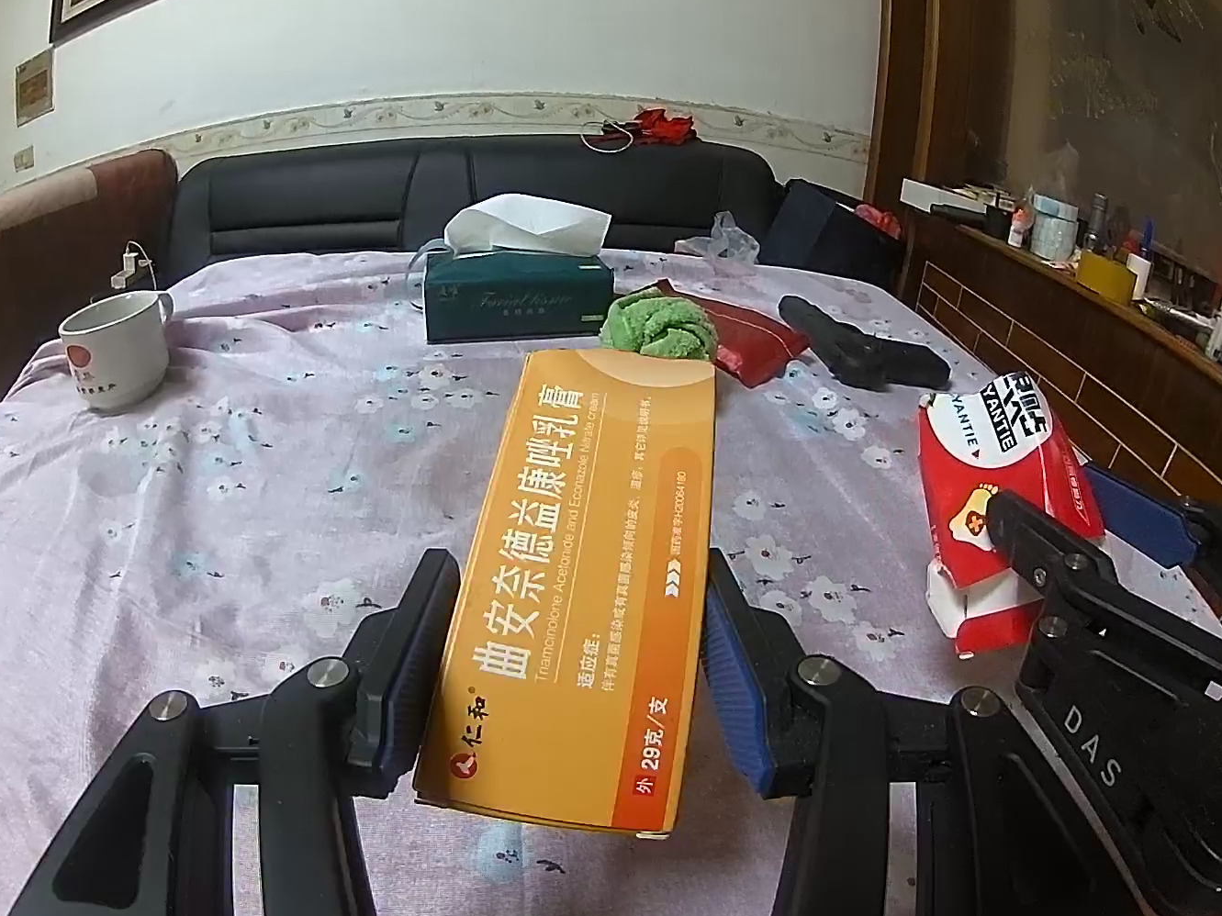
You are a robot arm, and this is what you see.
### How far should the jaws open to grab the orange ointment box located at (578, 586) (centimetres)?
around 4.5 cm

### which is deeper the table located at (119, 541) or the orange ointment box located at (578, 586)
the table

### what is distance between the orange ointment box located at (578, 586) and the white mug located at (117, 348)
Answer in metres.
around 0.365 m

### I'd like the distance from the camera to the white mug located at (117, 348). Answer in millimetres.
around 284 mm

